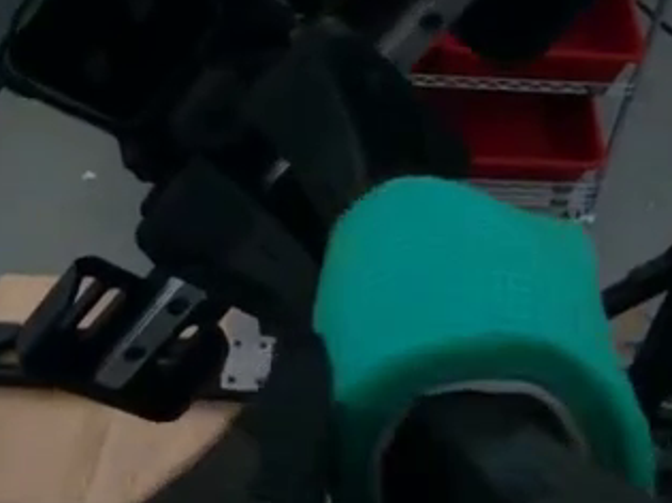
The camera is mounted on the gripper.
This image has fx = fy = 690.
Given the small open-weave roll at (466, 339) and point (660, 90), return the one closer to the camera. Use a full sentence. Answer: Of the small open-weave roll at (466, 339) and point (660, 90), nearest the camera position is the small open-weave roll at (466, 339).
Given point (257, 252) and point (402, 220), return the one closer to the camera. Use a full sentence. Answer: Of point (257, 252) and point (402, 220), nearest the camera position is point (402, 220).
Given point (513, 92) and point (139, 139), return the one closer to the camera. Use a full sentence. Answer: Of point (513, 92) and point (139, 139), nearest the camera position is point (139, 139).
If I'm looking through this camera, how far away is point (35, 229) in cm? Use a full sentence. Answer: From the viewpoint of this photo, point (35, 229) is 215.5 centimetres away.
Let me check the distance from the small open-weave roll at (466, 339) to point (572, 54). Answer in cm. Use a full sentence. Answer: From the small open-weave roll at (466, 339) to point (572, 54) it is 204.9 centimetres.
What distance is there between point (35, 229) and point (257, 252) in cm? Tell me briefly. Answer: Point (35, 229) and point (257, 252) are 220.9 centimetres apart.
